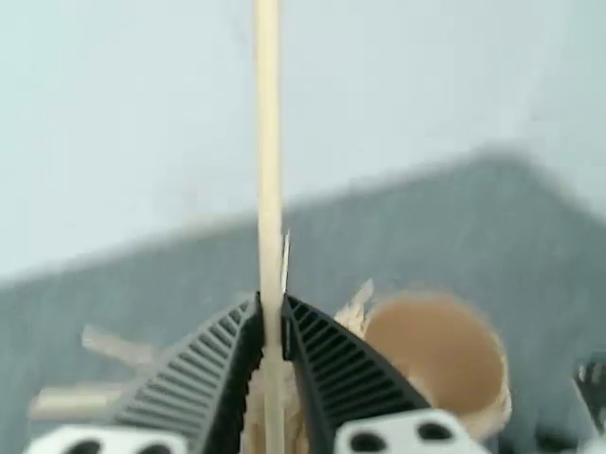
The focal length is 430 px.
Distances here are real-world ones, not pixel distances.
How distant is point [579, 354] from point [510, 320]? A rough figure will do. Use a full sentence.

A straight line from point [510, 320] to point [579, 354] would be 78 mm long.

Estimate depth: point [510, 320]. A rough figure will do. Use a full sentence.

Seen from the camera, point [510, 320] lies at a depth of 477 mm.

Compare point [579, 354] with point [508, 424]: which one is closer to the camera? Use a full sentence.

Between point [508, 424] and point [579, 354], the nearer to the camera turns out to be point [508, 424].

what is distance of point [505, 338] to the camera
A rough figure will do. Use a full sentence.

The photo places point [505, 338] at a depth of 457 mm.

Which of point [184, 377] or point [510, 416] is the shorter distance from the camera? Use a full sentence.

Of point [184, 377] and point [510, 416], the one in front from the camera's view is point [184, 377].

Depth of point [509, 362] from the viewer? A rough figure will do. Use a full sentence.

Judging by eye, point [509, 362] is 435 mm from the camera.

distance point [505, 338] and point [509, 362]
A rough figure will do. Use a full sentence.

The real-world distance between point [505, 338] and point [509, 362] is approximately 30 mm.

